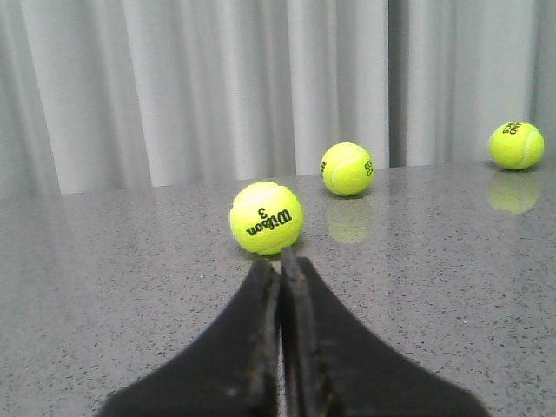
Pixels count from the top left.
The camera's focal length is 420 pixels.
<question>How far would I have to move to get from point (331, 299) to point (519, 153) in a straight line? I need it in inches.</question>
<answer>22.5in</answer>
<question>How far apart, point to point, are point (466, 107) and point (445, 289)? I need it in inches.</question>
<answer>17.5in</answer>
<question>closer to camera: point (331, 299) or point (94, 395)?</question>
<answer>point (331, 299)</answer>
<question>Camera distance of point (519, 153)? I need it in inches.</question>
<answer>22.3in</answer>
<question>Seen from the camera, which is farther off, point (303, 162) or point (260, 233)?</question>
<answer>point (303, 162)</answer>
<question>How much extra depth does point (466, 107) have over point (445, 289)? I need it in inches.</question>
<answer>14.0in</answer>
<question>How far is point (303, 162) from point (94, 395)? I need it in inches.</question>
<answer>18.8in</answer>
